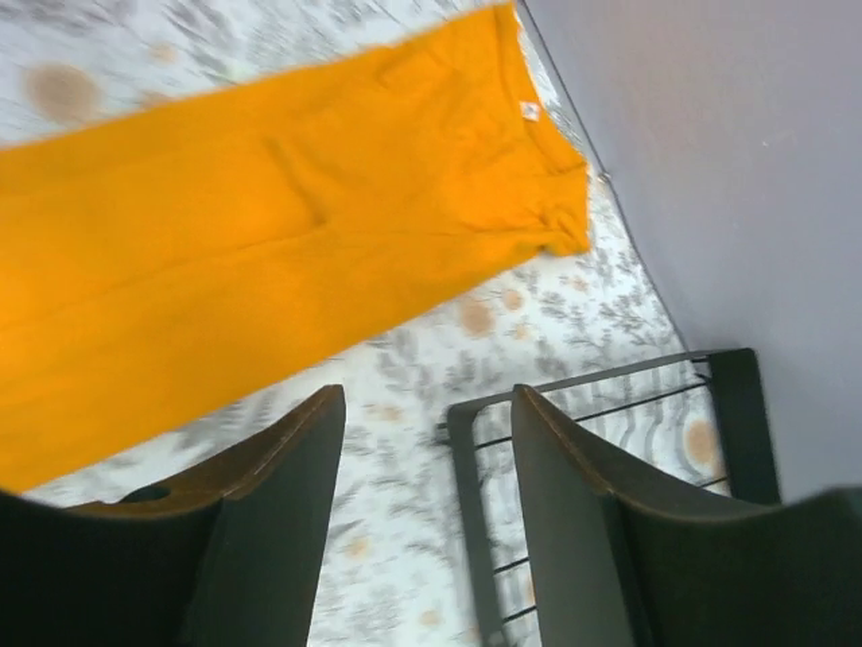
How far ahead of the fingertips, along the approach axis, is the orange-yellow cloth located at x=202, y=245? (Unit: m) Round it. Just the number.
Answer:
0.19
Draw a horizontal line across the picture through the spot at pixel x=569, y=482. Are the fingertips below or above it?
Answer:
above
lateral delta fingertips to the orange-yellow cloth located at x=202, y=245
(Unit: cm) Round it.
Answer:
15 left
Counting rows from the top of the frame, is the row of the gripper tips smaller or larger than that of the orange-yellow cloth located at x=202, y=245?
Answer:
larger
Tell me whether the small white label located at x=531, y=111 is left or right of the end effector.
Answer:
right
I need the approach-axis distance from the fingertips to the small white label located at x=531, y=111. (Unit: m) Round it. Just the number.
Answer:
0.36
